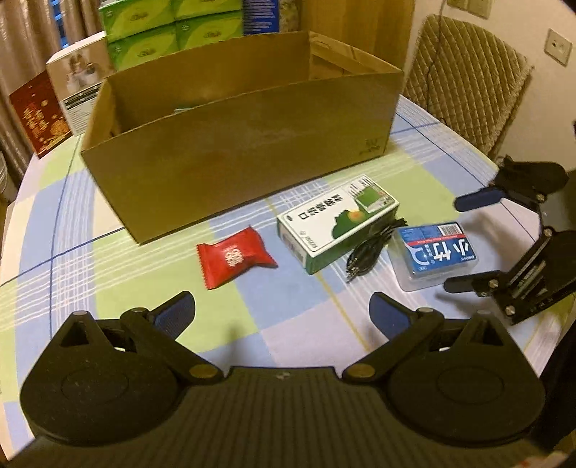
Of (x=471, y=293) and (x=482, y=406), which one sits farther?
(x=471, y=293)

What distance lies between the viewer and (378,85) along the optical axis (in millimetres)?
248

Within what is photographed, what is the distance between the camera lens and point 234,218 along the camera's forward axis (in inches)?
11.35

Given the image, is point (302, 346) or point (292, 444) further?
point (302, 346)

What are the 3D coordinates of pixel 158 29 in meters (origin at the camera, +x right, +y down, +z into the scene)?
(-0.230, -0.367, 0.353)

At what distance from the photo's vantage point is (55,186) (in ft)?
1.075

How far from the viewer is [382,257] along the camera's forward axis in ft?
0.838

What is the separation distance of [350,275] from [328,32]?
29.80 inches

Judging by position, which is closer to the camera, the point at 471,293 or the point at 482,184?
the point at 471,293

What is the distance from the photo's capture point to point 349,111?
10.25 inches

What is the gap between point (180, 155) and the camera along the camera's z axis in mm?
211

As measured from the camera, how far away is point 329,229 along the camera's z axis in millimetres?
240

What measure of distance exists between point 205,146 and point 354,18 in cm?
78.4

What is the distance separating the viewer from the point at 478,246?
258 millimetres

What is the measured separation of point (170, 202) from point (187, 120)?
8.7 cm

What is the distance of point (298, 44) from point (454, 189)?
33.3 centimetres

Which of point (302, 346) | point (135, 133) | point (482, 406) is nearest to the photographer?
point (482, 406)

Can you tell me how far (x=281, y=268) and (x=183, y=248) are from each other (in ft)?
0.341

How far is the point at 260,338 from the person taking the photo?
210mm

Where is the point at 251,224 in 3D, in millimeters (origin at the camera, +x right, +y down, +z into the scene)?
(-34, -6, 283)

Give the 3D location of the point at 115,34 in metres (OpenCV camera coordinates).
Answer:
(-0.302, -0.350, 0.313)

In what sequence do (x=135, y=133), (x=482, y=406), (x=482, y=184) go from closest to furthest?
(x=482, y=406)
(x=135, y=133)
(x=482, y=184)

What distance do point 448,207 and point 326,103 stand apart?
7.89 inches
